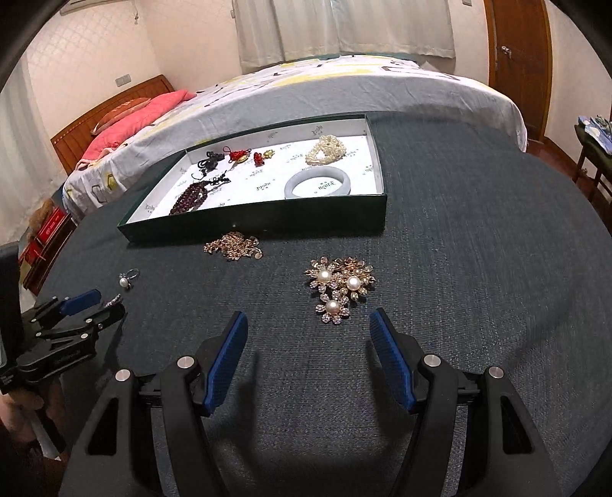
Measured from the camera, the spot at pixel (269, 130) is 328 mm away.
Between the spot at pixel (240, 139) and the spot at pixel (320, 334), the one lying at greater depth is the spot at pixel (240, 139).
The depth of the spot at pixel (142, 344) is 158 mm.
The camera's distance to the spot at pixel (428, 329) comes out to 129 mm.
